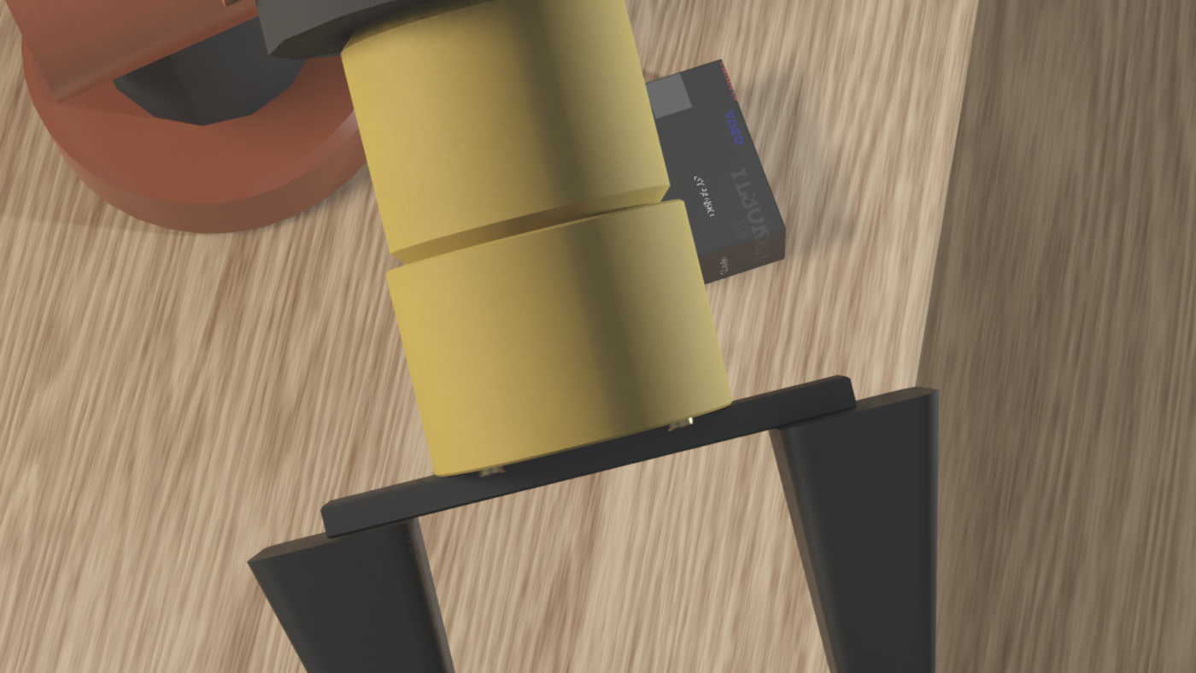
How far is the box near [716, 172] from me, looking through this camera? 93.8 centimeters
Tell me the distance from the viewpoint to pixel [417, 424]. 94.4 centimeters
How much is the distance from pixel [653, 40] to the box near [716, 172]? 7.4 centimeters
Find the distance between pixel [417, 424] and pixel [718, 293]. 11.2 centimeters
